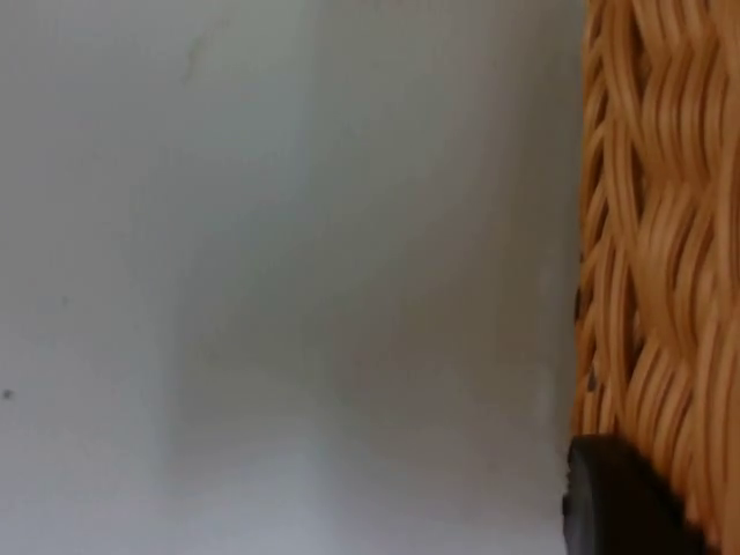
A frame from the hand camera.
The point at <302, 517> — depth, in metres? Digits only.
0.143

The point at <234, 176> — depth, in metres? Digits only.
0.129

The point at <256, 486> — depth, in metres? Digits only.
0.138

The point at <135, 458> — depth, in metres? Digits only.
0.128

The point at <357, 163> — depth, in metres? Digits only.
0.139

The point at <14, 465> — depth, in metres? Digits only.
0.119

